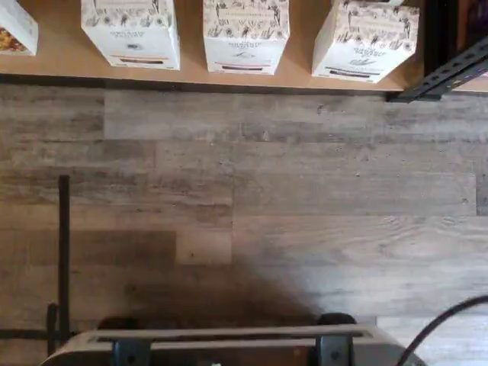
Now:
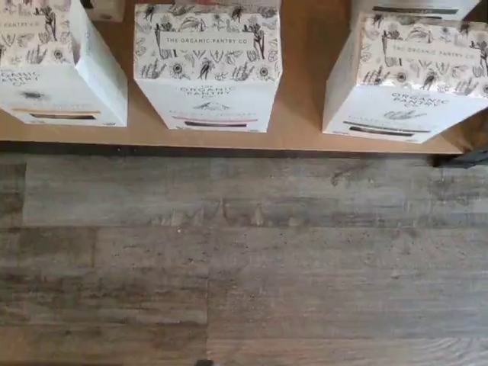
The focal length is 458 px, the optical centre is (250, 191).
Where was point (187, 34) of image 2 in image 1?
[235, 10]
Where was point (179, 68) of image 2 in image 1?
[230, 31]
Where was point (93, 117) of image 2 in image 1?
[162, 62]
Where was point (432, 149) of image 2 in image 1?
[383, 87]
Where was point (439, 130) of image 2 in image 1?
[385, 73]
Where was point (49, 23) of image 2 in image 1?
[154, 2]
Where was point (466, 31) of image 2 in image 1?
[396, 12]
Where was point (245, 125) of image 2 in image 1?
[261, 69]
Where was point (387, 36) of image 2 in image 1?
[351, 14]
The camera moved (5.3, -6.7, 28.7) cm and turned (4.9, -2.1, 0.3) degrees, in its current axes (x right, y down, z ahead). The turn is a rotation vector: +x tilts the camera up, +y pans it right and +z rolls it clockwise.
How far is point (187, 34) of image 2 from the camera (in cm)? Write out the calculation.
In image 1: (235, 10)
Lens distortion: small
Without the rotation = (235, 10) rotated by (-4.9, 2.1, -0.3) degrees = (251, 54)
Disparity in x = 251 − 187 = 64 px
Pixels from centre = 251 − 250 = 1 px
Depth = (focal length × move right − pixels from centre × move ahead) / disparity = (458 × 5.3 − 1 × 28.7) / 64 = (2427.4 − 28.7) / 64 = 2398.7 / 64 = 37.5 cm
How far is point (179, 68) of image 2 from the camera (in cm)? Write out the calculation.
In image 1: (230, 31)
Lens distortion: small
Without the rotation = (230, 31) rotated by (-4.9, 2.1, -0.3) degrees = (246, 74)
Disparity in x = 246 − 179 = 67 px
Pixels from centre = 246 − 250 = -4 px
Depth = (focal length × move right − pixels from centre × move ahead) / disparity = (458 × 5.3 − (-4) × 28.7) / 67 = (2427.4 − (-114.8)) / 67 = 2542.2 / 67 = 37.9 cm
